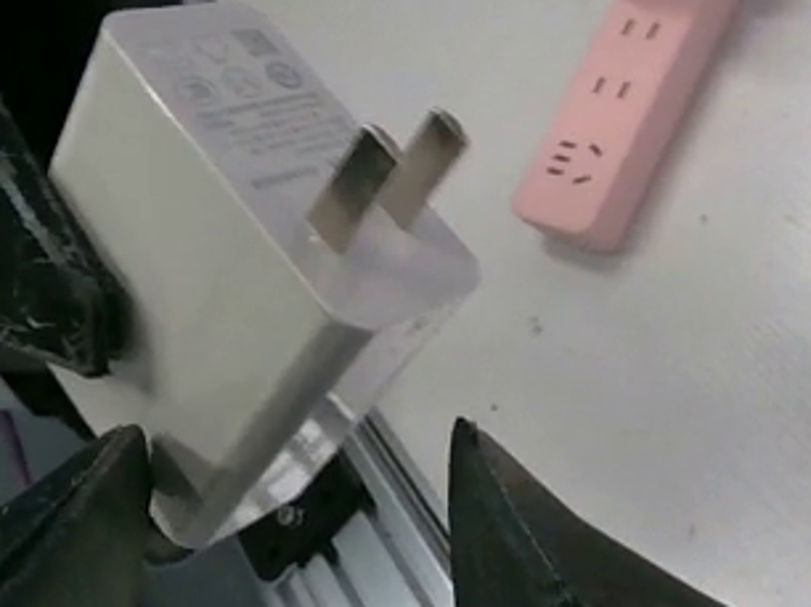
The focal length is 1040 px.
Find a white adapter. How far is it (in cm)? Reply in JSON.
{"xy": [276, 247], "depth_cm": 12.0}
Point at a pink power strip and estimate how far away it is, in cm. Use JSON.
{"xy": [655, 46], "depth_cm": 43.1}
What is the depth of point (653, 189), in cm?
44.2
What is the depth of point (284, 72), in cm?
14.1
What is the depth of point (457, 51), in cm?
55.0
